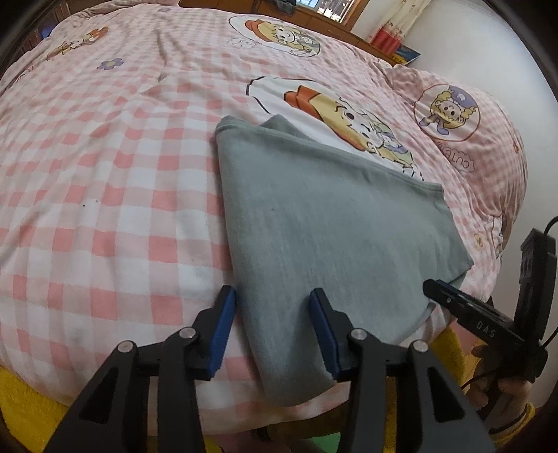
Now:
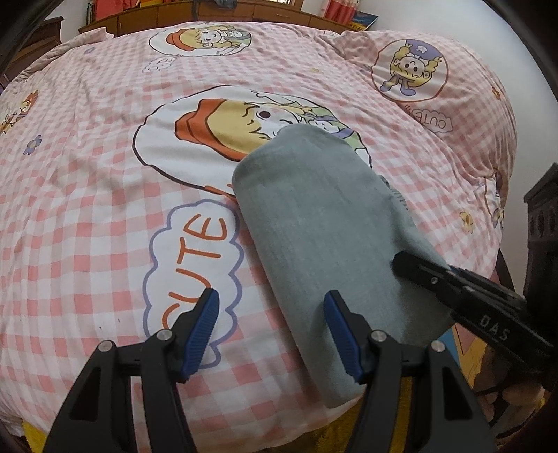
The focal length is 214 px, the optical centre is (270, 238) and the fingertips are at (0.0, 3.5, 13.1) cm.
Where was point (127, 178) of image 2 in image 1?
[259, 117]
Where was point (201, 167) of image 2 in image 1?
[320, 135]
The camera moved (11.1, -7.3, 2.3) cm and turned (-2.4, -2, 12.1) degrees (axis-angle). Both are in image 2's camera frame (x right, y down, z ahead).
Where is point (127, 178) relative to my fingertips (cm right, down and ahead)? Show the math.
In image 1: (259, 117)
Lens distortion: too large to triangulate
Depth by eye ≈ 17.4 cm
Right of the camera ≈ -14.4 cm
Down from the camera ≈ -6.0 cm
From the fingertips = (right, down, depth) − fingertips = (-14.4, -6.0, 17.4) − (0.0, 3.5, 13.1) = (-14.4, -9.5, 4.3) cm
Between the fingers? no
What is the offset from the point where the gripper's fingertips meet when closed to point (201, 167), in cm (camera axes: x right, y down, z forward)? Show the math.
In image 1: (320, 135)
Lens distortion: too large to triangulate
Depth by eye ≈ 20.0 cm
Right of the camera ≈ -7.0 cm
Down from the camera ≈ -7.1 cm
From the fingertips = (right, down, depth) − fingertips = (-7.0, -7.1, 20.0) − (0.0, 3.5, 13.1) = (-7.0, -10.6, 6.9) cm
Between the fingers? no
